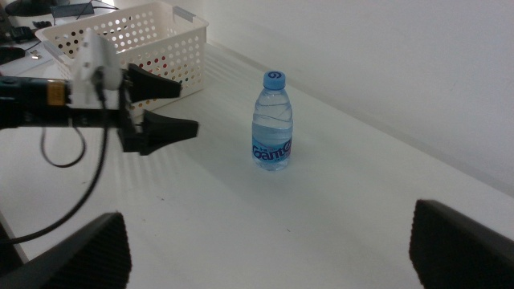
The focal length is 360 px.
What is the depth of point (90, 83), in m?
0.387
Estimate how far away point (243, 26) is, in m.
0.928
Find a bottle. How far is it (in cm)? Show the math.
Position in the image: (273, 124)
Opposite edges: (252, 119), (293, 122)
Span in pixels = sqrt((293 - 252)**2 + (122 - 119)**2) = 41 px
Actual span ~ 6.3 cm
Depth = focal length * actual span / span in pixels = 360 * 6.3 / 41 = 55.3 cm
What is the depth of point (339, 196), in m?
0.577
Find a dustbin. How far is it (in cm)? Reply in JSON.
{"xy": [153, 33], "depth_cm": 84.4}
